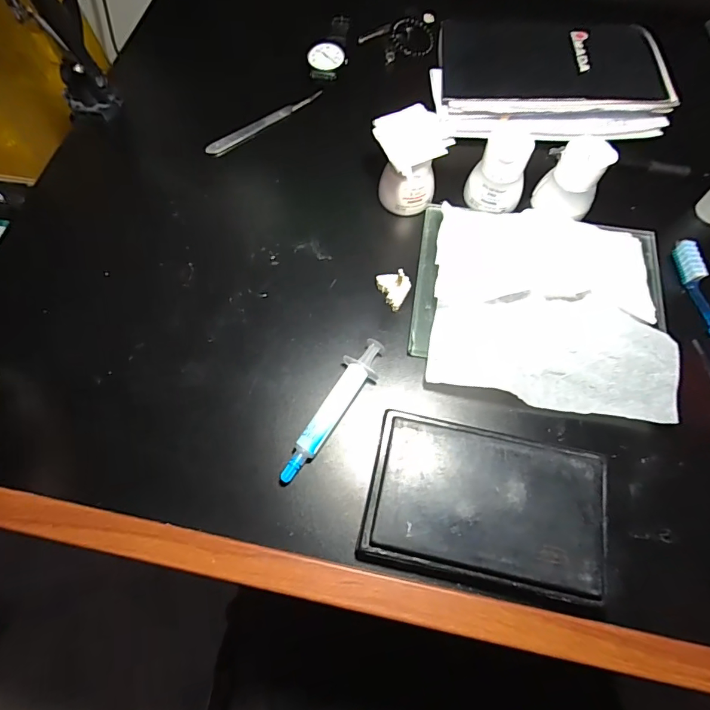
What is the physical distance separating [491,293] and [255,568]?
26.8 cm

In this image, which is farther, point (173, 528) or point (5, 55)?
point (5, 55)

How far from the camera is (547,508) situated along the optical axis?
0.29m

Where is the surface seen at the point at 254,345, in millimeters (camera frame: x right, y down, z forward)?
(-81, -7, 357)

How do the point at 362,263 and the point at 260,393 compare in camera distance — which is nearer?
the point at 260,393

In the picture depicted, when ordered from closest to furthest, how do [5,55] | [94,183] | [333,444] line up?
1. [333,444]
2. [94,183]
3. [5,55]

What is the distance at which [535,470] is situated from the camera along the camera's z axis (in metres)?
0.30

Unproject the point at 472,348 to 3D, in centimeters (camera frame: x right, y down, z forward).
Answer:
(9.0, -0.5, 34.3)

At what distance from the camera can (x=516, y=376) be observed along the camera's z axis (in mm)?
338

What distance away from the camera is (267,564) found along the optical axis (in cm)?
29.1

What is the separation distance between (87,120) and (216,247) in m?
0.22

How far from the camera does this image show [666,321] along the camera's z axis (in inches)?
13.81

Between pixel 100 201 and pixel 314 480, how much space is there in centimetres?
33.4

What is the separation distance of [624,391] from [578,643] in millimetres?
174

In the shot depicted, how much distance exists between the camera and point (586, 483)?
11.58 inches

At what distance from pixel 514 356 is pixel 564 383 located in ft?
0.14

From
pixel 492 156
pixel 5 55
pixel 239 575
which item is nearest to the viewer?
pixel 239 575

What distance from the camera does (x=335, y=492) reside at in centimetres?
31.5

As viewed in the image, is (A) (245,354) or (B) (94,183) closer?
(A) (245,354)

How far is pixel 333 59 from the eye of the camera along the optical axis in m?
0.45

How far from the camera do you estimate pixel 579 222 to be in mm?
387

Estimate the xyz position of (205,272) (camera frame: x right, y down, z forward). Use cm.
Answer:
(-12.9, -7.1, 38.4)

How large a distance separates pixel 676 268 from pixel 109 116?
0.56 metres
